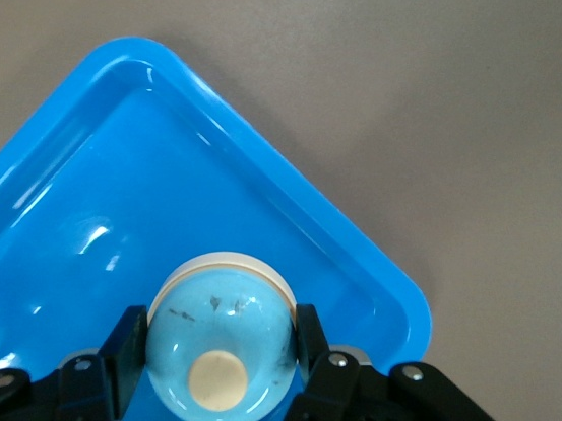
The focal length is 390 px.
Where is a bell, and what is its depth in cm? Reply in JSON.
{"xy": [219, 340], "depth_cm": 13.0}
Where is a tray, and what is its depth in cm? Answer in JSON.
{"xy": [254, 179], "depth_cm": 24.6}
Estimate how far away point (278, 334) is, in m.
0.135
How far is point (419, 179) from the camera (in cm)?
25.8
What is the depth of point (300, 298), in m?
0.259
